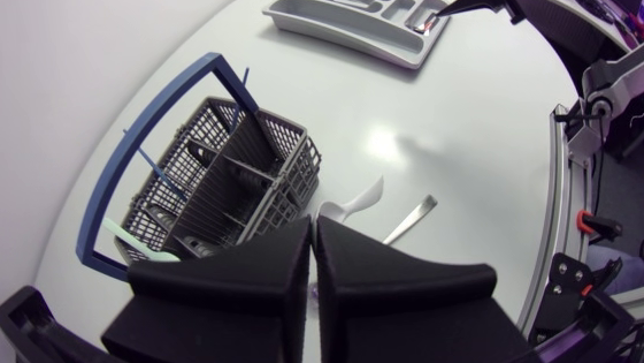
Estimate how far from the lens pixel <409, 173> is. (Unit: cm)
The camera is 34.3 cm from pixel <409, 173>.

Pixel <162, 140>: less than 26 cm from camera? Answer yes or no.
No

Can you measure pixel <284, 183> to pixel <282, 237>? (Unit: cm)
Close to 18.5 cm.

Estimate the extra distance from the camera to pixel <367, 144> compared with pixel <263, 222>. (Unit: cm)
Around 11.6 cm deeper.

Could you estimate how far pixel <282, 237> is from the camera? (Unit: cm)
Approximately 7.8 cm.

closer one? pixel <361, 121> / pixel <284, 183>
Pixel <284, 183> is closer.

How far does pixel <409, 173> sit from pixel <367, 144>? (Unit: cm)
Estimated: 7.4 cm.

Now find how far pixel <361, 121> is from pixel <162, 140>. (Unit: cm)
Close to 37.1 cm.

